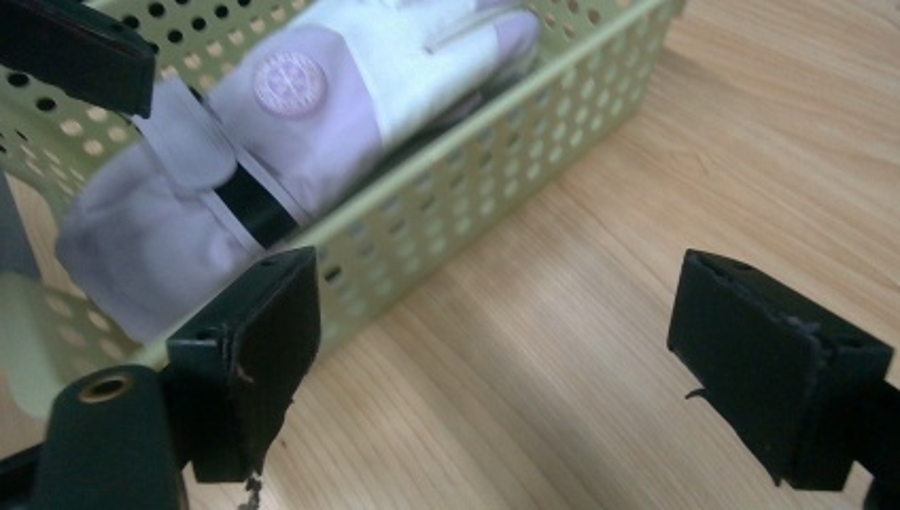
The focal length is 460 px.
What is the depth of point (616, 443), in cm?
17.8
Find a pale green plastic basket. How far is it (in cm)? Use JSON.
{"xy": [397, 228], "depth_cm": 17.2}
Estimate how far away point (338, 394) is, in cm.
20.0
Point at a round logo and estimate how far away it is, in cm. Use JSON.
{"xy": [289, 79], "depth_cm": 19.7}
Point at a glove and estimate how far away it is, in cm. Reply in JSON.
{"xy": [245, 162], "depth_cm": 18.4}
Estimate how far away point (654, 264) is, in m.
0.214
